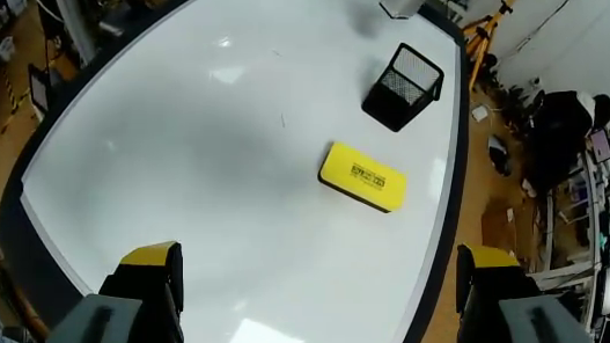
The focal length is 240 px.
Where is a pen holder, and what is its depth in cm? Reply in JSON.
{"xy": [410, 84], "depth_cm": 28.1}
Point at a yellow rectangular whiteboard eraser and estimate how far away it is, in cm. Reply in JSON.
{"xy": [374, 183], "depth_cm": 28.7}
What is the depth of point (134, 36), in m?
0.313
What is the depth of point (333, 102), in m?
0.358
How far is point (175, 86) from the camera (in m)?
0.297
